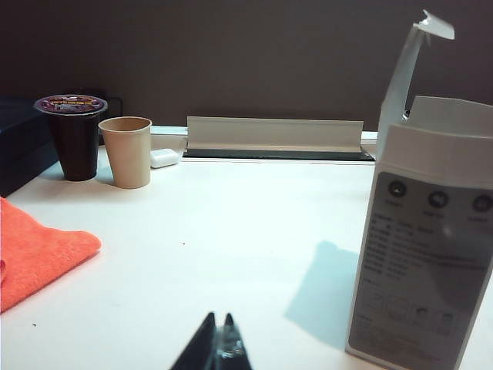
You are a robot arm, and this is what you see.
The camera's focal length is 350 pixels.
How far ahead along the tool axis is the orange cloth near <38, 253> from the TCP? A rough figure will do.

214 millimetres more.

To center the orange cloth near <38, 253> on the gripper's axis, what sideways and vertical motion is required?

It's 212 millimetres left and 156 millimetres down in the gripper's frame.

